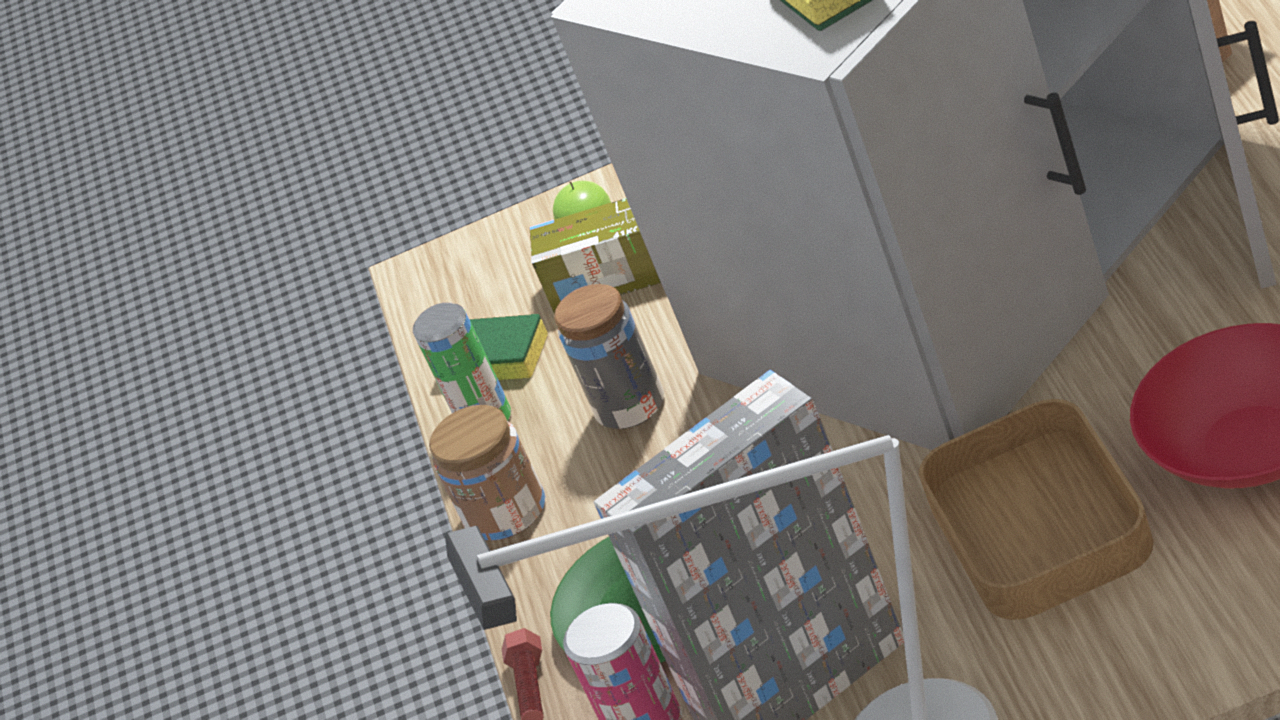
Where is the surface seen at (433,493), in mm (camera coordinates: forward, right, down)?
(4001, -269, 174)

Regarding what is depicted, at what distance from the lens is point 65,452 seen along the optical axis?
4.323 metres

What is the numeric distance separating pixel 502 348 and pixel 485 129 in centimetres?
165.6

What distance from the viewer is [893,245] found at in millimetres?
2538

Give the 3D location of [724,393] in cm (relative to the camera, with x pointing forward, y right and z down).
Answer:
(285.7, 7.9, 3.1)

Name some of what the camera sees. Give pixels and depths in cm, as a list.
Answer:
- box (755, 565): 241.3 cm

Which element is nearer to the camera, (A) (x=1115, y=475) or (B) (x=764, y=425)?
(B) (x=764, y=425)

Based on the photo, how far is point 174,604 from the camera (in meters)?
4.002

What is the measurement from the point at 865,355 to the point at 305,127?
2.222 meters

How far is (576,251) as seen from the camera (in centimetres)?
297.8

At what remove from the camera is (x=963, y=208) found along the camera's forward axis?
2587mm

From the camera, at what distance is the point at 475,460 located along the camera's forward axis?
2739mm

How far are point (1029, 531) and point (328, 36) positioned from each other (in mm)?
2561

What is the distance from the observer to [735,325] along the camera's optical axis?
2.784 metres

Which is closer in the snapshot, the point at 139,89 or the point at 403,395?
the point at 403,395

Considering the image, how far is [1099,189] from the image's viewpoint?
288.9cm

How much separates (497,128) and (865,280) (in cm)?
204.7

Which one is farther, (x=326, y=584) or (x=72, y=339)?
(x=72, y=339)
